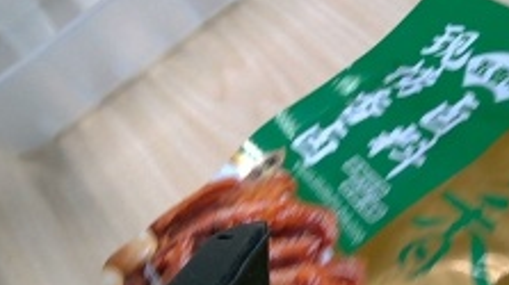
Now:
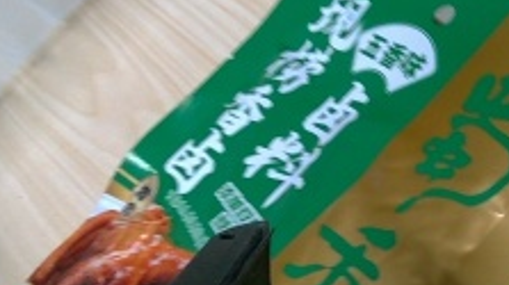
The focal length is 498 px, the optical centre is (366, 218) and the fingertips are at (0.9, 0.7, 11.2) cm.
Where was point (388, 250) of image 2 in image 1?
[503, 210]
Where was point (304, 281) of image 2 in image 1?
[429, 230]
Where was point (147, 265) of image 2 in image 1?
[274, 217]
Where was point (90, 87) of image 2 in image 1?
[219, 78]
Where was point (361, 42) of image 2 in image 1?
[471, 64]
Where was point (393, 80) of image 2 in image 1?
[500, 93]
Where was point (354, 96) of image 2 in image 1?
[466, 103]
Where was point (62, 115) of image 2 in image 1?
[192, 97]
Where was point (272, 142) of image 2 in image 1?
[393, 131]
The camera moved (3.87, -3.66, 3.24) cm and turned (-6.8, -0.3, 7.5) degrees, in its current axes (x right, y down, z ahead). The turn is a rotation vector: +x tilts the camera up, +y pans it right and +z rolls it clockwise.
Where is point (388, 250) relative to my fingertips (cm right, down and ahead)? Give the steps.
In image 1: (503, 210)
Lens distortion: small
Without the rotation = (503, 210) rotated by (6.8, 0.3, -7.5) degrees = (501, 132)
Shift in y = 132 - 250 = -118 px
Pixels from centre = 132 - 218 = -86 px
Depth = (focal length * move down - pixels from centre * move ahead) / shift = (498 * (-3.66) - (-86) * 3.24) / (-118) = (-1822.68 - (-278.64)) / (-118) = -1544.04 / (-118) = 13.1 cm
Right of the camera = (x - centre x) * depth / focal length = (388 - 366) * 13.1 / 498 = 0.6 cm
Down from the camera = (y - centre y) * depth / focal length = (250 - 218) * 13.1 / 498 = 0.8 cm
Offset = (right, down, depth) - fingertips = (0.6, 0.8, 13.1) - (0.9, 0.7, 11.2) = (-0.3, 0.1, 1.9) cm
Between the fingers? no
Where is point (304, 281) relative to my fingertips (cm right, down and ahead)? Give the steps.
In image 1: (429, 230)
Lens distortion: small
Without the rotation = (429, 230) rotated by (6.8, 0.3, -7.5) degrees = (429, 162)
Shift in x = 429 - 304 = 125 px
Pixels from centre = 429 - 366 = 63 px
Depth = (focal length * move right - pixels from centre * move ahead) / shift = (498 * 3.87 - 63 * 3.24) / 125 = (1927.26 - 204.12) / 125 = 1723.14 / 125 = 13.8 cm
Right of the camera = (x - centre x) * depth / focal length = (304 - 366) * 13.8 / 498 = -1.7 cm
Down from the camera = (y - centre y) * depth / focal length = (281 - 218) * 13.8 / 498 = 1.7 cm
Offset = (right, down, depth) - fingertips = (-1.7, 1.7, 13.8) - (0.9, 0.7, 11.2) = (-2.6, 1.0, 2.6) cm
Between the fingers? no
